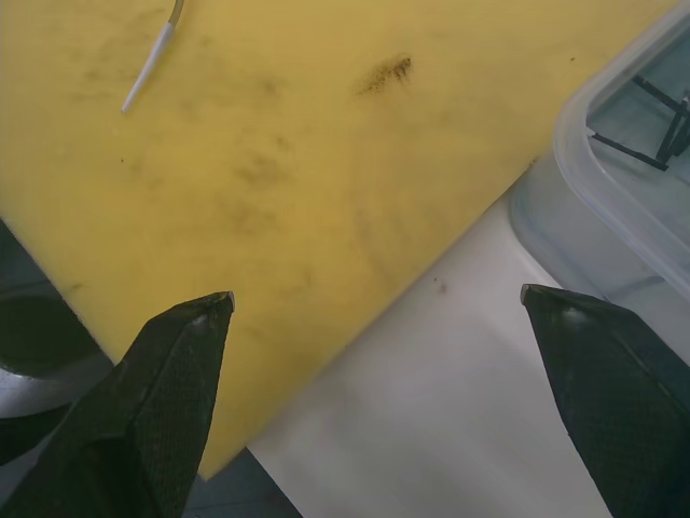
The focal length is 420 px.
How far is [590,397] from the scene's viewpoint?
7.5cm

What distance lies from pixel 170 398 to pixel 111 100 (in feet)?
0.463

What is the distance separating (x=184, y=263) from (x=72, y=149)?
6.4 cm

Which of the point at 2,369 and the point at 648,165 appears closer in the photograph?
the point at 648,165

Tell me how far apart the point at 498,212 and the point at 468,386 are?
66 mm

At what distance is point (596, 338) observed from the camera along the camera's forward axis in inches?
2.95

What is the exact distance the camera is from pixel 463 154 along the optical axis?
15.9 cm

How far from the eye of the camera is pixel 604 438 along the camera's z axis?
7.1 cm

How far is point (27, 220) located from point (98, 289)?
38 millimetres

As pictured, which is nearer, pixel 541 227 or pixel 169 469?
pixel 169 469

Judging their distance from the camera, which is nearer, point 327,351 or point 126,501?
point 126,501

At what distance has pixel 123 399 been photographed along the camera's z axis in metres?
0.060

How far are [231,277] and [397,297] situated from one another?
0.057 metres

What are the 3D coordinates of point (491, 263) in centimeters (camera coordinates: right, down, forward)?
(5.4, 0.3, 15.7)

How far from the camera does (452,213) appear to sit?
0.499 ft

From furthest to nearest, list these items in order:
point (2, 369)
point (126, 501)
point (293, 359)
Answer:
point (2, 369)
point (293, 359)
point (126, 501)

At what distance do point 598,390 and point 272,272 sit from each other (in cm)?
10.2

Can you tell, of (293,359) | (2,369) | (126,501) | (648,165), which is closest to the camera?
(126,501)

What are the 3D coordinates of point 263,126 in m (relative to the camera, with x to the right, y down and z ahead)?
(-0.032, -0.050, 0.162)

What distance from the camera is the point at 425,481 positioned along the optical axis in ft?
0.456

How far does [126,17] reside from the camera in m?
0.170

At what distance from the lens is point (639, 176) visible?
0.162m

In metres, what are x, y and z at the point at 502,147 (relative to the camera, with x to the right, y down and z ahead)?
(0.059, -0.041, 0.156)
